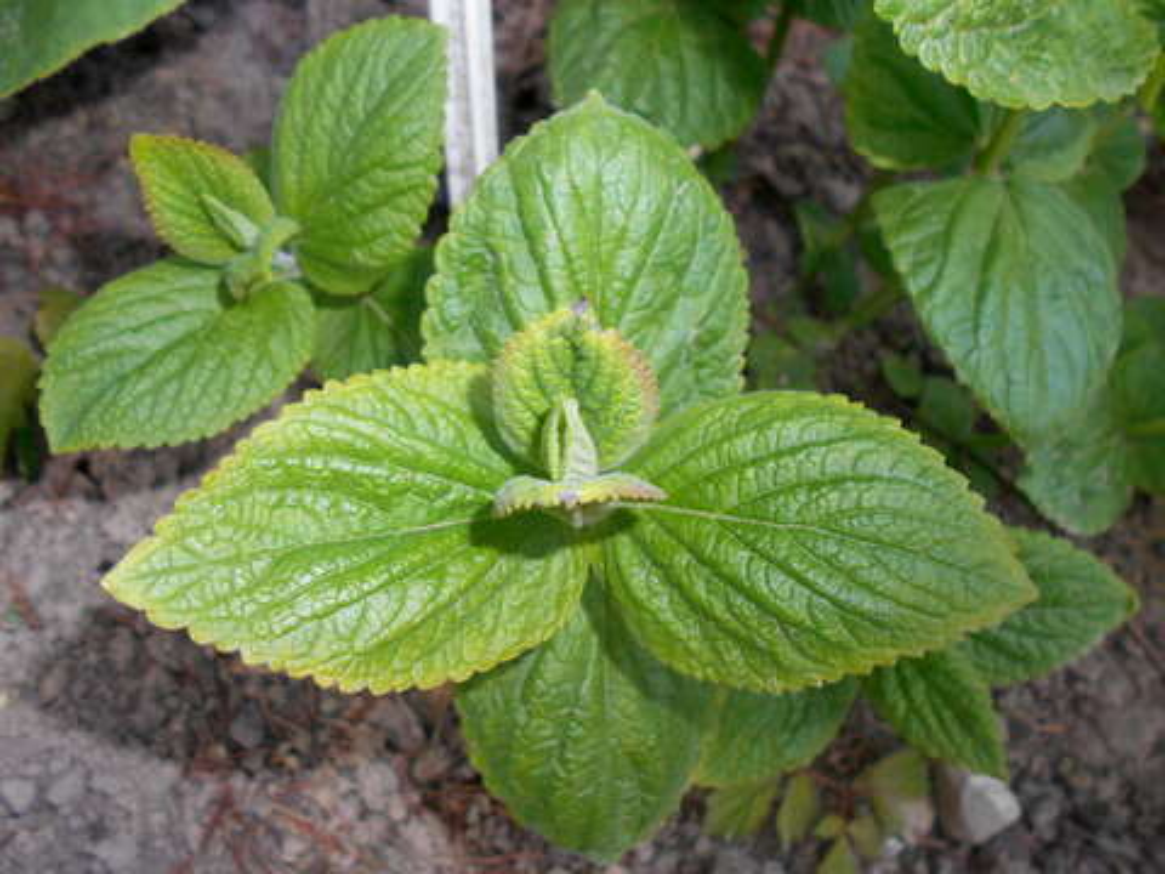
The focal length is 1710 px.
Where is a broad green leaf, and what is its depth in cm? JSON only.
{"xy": [362, 542], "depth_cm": 27.6}
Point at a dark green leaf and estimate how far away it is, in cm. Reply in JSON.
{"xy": [804, 547], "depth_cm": 27.1}
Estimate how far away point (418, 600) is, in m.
0.28
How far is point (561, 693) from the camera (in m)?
0.32
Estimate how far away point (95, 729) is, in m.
0.37
